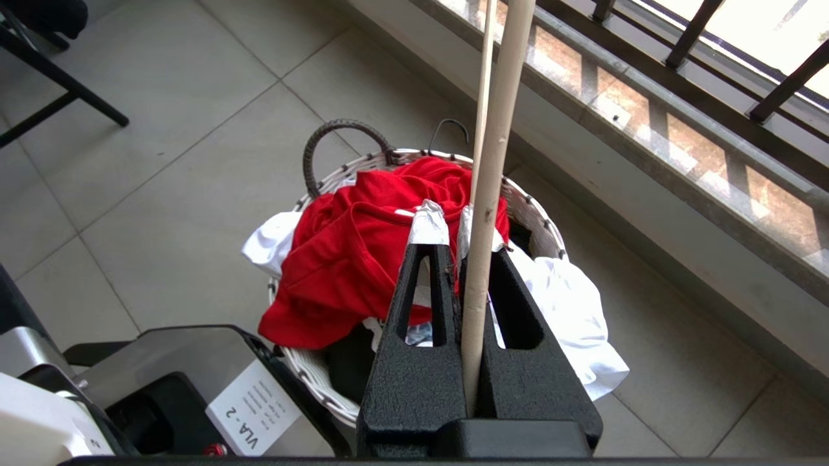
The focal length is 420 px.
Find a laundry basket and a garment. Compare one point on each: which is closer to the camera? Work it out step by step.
Laundry basket: pixel (306, 361), depth: about 50.6 cm
Garment: pixel (340, 266), depth: about 43.7 cm
Comparison: 43.7 < 50.6
Answer: garment
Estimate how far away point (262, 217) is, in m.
0.937
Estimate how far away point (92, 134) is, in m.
1.075
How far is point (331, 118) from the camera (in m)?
1.013
